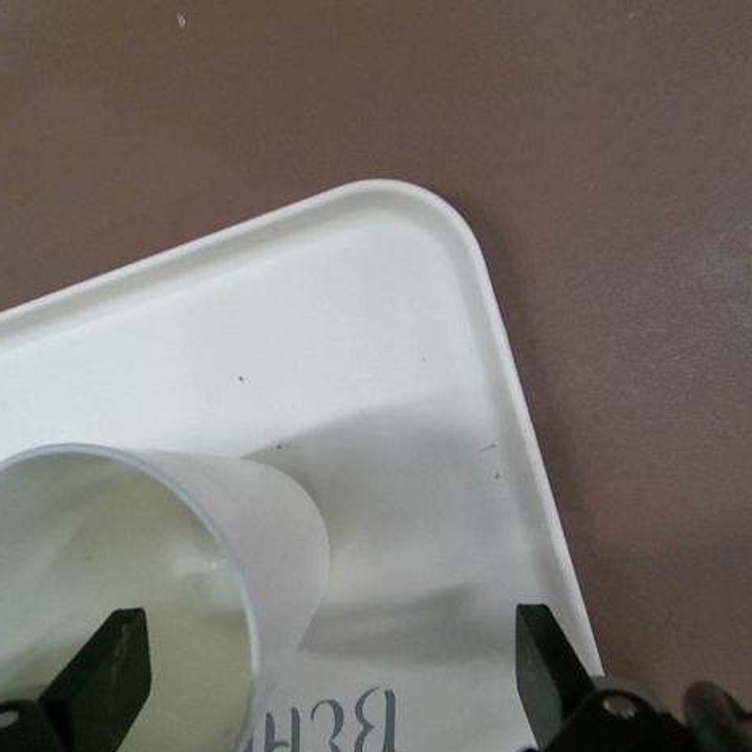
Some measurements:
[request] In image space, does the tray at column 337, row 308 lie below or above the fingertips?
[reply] Above
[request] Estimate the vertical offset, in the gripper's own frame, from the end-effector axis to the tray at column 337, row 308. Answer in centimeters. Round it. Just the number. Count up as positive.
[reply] 8
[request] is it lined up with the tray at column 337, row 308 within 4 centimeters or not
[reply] No
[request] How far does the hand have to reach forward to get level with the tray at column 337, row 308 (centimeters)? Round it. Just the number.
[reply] 4
